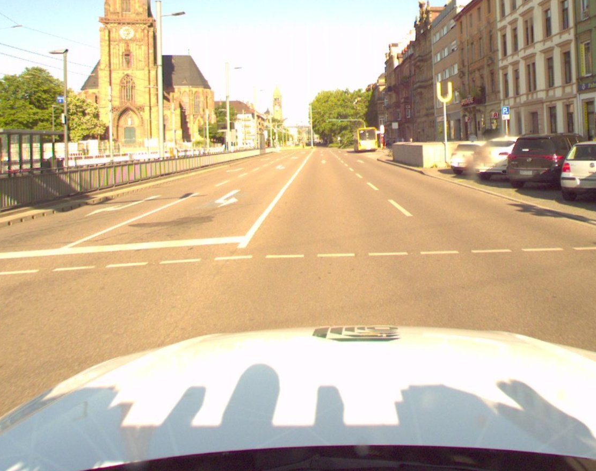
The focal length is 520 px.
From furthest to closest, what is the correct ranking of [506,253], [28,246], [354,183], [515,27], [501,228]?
[515,27] → [354,183] → [28,246] → [501,228] → [506,253]

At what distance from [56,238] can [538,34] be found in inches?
1414

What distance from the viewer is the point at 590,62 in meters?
29.7

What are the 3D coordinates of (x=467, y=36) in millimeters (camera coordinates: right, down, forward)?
(18407, -20912, 52077)

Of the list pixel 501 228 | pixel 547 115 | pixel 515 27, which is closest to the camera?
pixel 501 228

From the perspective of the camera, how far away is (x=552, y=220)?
936 centimetres

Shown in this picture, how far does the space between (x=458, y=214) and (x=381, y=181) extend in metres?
9.36

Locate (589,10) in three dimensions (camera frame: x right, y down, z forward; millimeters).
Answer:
(17578, -13078, 27870)

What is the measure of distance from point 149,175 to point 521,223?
18.9 metres

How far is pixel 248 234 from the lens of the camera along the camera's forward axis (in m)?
8.84

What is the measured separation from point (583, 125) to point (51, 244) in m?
31.3

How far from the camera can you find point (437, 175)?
862 inches

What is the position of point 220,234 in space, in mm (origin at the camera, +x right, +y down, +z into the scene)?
(-1280, -60, 9198)

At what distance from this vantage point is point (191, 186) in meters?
22.3

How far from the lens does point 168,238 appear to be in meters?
9.26

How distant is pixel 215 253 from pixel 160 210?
669 cm

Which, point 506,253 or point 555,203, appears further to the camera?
point 555,203

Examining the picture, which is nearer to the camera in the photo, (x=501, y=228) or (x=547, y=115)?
(x=501, y=228)

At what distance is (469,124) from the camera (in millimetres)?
54069

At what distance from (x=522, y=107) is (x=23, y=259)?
39921 mm

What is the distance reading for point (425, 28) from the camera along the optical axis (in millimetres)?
72742

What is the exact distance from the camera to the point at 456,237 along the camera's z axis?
7.97 metres

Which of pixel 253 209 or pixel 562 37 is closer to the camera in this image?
pixel 253 209
